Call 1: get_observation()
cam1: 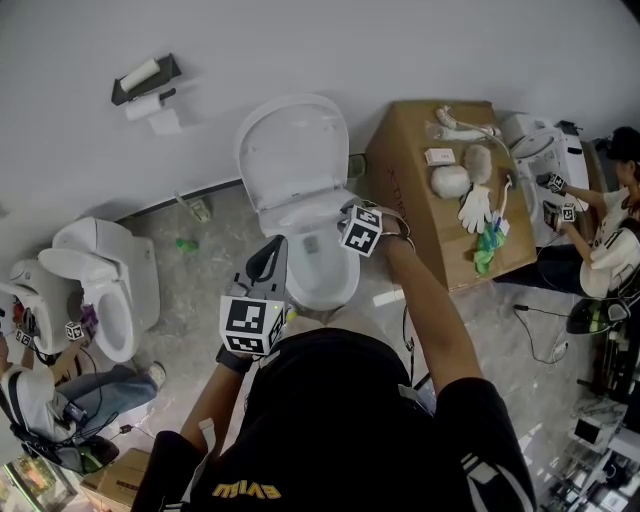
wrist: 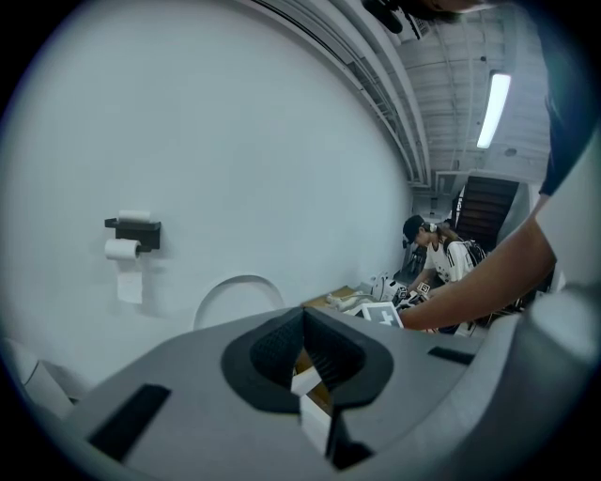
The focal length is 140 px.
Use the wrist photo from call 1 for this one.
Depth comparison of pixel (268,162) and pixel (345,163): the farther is pixel (345,163).
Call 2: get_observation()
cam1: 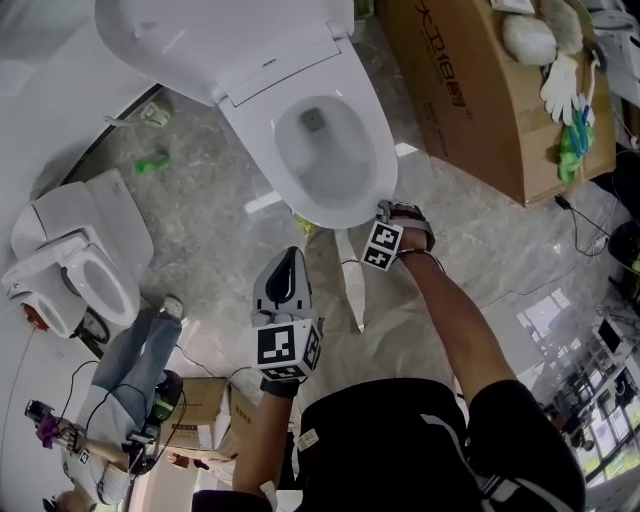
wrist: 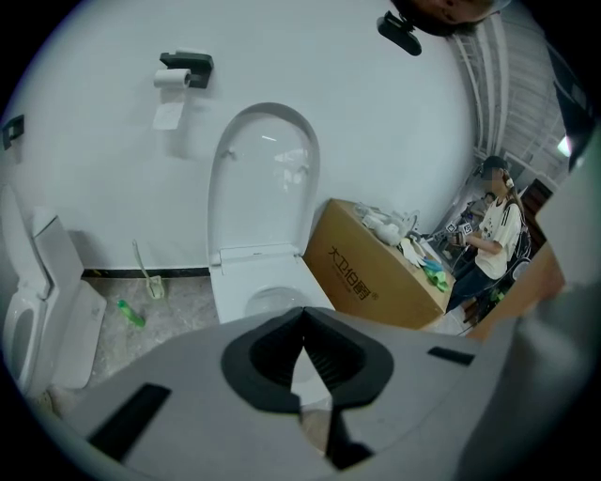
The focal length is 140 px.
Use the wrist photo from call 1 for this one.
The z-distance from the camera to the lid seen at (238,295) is 43 centimeters.
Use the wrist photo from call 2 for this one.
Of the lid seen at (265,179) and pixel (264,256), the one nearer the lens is the lid seen at (265,179).
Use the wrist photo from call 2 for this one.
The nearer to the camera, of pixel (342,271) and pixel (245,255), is pixel (245,255).
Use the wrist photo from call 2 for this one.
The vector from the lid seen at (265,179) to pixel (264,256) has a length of 28 centimeters.
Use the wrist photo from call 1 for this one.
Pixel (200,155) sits 41 centimeters from the camera.
